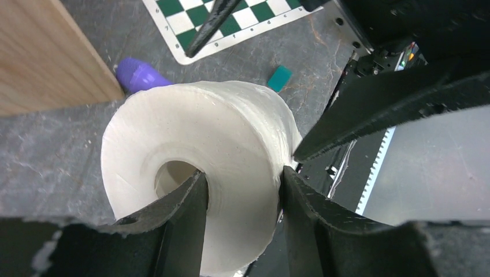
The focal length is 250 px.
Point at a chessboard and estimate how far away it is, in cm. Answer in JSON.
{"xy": [179, 15], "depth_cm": 43.0}
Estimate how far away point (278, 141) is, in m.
0.139
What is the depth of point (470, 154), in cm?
47.6
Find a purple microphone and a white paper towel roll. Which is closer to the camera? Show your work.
Purple microphone: at (138, 77), depth ≈ 34.9 cm
White paper towel roll: at (216, 128), depth ≈ 12.3 cm
Depths: 12.3 < 34.9
Answer: white paper towel roll
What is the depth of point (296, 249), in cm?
10.3
